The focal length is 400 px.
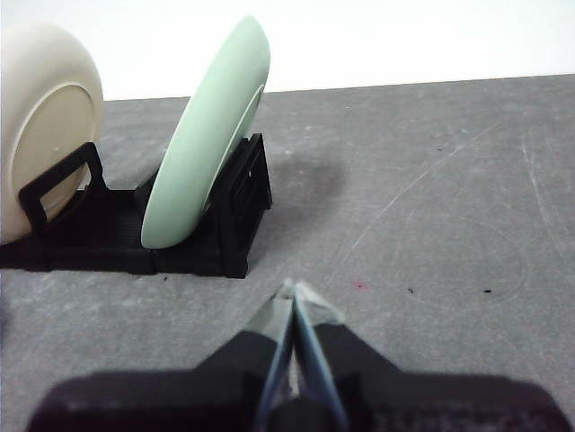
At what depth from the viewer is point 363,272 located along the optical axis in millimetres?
321

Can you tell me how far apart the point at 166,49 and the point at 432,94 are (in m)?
0.475

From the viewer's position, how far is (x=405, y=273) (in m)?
0.315

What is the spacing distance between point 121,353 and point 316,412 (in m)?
0.226

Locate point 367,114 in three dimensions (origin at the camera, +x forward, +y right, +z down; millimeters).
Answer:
(611, 109, -151)

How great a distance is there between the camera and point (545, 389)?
0.226 m

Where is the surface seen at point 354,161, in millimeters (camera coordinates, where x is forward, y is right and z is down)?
(485, 72, -64)

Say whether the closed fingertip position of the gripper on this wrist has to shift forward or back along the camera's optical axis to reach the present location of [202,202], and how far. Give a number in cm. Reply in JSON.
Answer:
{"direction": "forward", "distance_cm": 14.6}

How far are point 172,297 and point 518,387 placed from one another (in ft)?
0.962

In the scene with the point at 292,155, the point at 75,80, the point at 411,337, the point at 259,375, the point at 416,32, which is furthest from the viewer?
the point at 416,32

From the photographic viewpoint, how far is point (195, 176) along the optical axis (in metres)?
0.251

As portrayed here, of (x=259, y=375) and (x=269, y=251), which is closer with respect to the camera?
(x=259, y=375)

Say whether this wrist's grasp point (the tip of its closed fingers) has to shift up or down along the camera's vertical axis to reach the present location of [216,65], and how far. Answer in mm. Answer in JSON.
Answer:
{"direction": "up", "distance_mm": 115}

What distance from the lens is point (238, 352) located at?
8.5 centimetres

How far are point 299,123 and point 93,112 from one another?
294 millimetres

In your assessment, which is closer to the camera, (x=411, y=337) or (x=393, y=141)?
(x=411, y=337)

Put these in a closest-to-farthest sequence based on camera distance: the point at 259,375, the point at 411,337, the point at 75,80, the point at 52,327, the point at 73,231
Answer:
the point at 259,375, the point at 411,337, the point at 52,327, the point at 75,80, the point at 73,231

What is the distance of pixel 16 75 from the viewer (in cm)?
28.3

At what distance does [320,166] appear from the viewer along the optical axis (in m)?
0.483

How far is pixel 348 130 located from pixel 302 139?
6.7 centimetres

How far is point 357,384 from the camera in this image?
61 mm

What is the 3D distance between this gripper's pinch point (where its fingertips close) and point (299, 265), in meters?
0.201

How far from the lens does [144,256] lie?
33.6 centimetres

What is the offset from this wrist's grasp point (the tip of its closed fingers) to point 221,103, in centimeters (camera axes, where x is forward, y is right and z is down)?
(11.1, -4.4, -9.3)

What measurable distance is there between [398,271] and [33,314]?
0.285m

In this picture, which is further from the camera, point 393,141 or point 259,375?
point 393,141

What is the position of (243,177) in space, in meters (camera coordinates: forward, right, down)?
(0.325, -0.041, -0.030)
